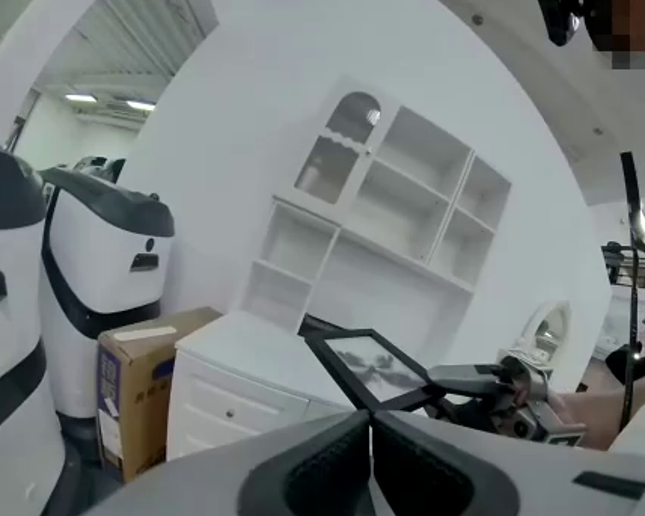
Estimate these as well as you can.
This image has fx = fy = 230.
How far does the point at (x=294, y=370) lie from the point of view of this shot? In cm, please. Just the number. 65.0
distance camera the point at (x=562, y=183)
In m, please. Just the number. 1.183
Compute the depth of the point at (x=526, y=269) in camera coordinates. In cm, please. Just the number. 114.5
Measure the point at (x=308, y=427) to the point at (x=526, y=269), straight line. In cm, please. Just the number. 172.6
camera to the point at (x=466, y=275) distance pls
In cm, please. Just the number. 98.7
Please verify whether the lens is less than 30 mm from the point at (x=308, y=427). no
